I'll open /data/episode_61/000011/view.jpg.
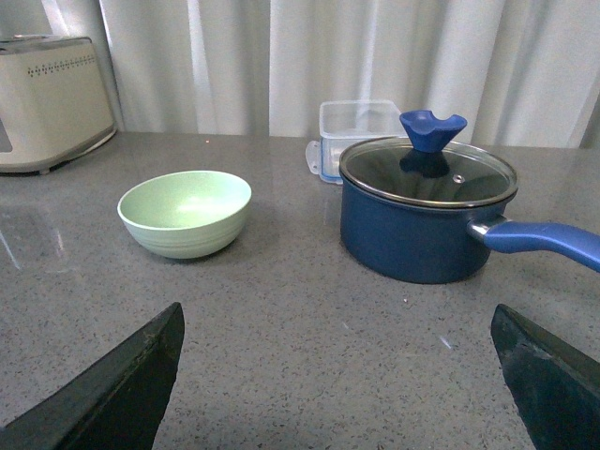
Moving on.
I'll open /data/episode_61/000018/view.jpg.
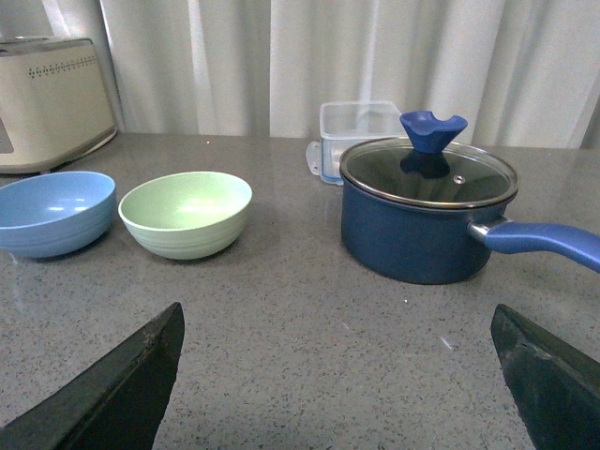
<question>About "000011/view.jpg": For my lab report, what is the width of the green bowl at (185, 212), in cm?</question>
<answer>12.1</answer>
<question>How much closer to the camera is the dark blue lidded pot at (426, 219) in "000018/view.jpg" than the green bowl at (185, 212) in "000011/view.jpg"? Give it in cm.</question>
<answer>13.2</answer>
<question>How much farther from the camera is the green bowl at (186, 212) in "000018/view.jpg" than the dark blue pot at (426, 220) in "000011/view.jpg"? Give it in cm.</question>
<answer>13.2</answer>
